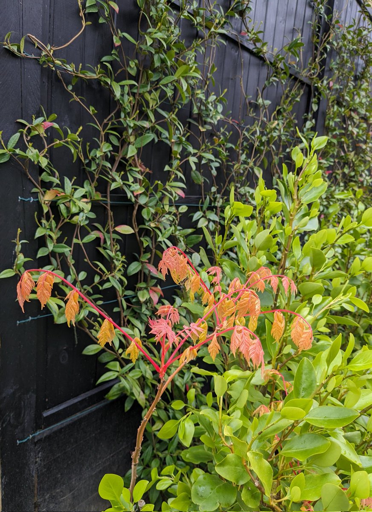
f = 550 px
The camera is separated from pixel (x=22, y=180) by 1.253 metres.
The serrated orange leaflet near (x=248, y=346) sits 0.840 metres from the camera.
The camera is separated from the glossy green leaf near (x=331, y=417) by 0.811 metres.
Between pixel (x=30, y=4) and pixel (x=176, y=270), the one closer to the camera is pixel (x=176, y=270).
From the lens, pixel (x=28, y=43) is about 1.209 metres away.
